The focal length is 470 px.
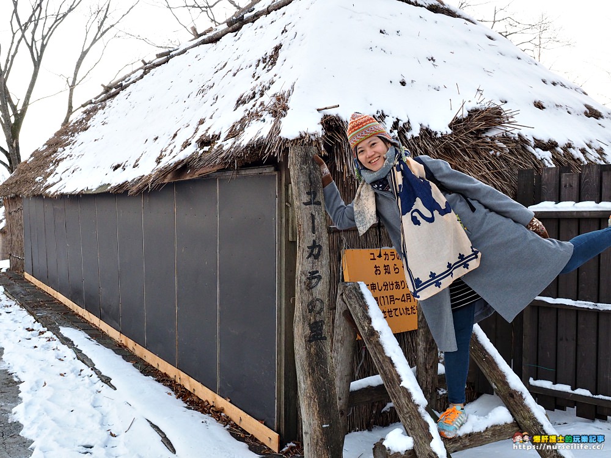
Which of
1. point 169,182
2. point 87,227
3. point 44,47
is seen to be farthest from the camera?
point 44,47

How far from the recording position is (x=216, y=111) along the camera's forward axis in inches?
184

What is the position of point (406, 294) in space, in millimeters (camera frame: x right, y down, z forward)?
(848, 546, 3957)

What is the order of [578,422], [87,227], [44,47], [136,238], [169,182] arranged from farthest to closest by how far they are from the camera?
[44,47] > [87,227] > [136,238] > [169,182] > [578,422]

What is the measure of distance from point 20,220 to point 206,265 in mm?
11932

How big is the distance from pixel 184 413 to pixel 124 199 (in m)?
3.19

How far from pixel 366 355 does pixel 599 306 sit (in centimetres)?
183

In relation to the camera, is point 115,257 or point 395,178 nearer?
point 395,178

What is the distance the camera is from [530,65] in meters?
6.24

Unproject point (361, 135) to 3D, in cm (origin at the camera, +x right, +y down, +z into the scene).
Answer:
(29, -48, 242)

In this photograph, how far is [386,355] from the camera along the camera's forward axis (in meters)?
2.50

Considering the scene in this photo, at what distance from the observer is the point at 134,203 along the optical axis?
6.04m

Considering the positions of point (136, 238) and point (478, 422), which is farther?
point (136, 238)

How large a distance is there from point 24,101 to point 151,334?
1888 cm

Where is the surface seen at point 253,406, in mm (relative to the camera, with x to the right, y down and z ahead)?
(-434, 1476, 3924)

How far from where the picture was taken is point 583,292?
375cm

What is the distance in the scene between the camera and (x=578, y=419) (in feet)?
12.3

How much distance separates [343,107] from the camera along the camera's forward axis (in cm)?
345

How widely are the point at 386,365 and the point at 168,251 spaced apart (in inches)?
135

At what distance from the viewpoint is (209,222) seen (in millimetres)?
4477

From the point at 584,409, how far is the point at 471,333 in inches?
78.1

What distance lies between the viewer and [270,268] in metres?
3.70

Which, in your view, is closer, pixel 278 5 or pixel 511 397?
pixel 511 397
